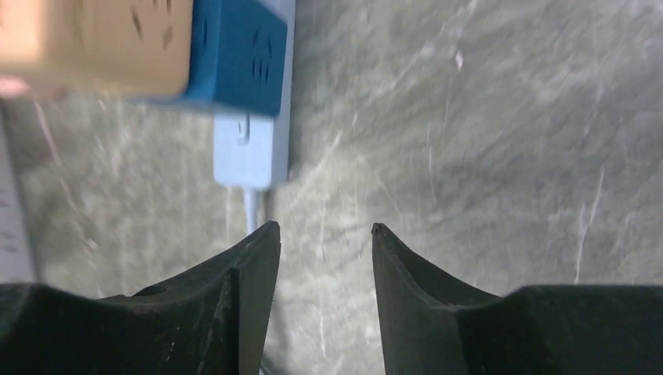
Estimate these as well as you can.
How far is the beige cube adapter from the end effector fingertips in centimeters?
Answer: about 10.5 centimeters
